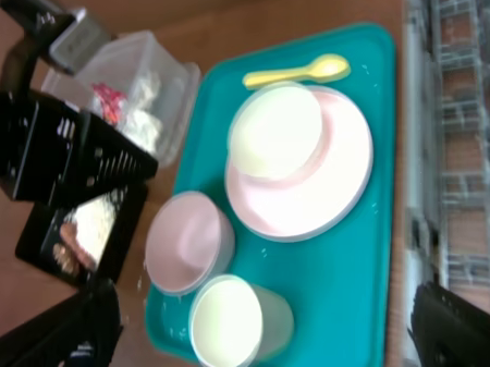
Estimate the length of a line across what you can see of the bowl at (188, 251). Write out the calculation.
Real size ≈ 12.0 cm
Opposite edges: (146, 266), (225, 217)
Size in the image = √((225 − 146)² + (266 − 217)²) = 93 px
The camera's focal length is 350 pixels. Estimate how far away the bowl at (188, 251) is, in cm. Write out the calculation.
Distance from the camera = focal length × real size ÷ size in the image = 350 × 12.0 ÷ 93 = 45.2 cm
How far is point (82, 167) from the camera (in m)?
0.235
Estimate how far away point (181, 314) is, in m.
0.443
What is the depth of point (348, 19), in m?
0.479
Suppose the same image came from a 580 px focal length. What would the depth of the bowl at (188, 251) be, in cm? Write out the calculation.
Distance from the camera = focal length × real size ÷ size in the image = 580 × 12.0 ÷ 93 = 74.8 cm
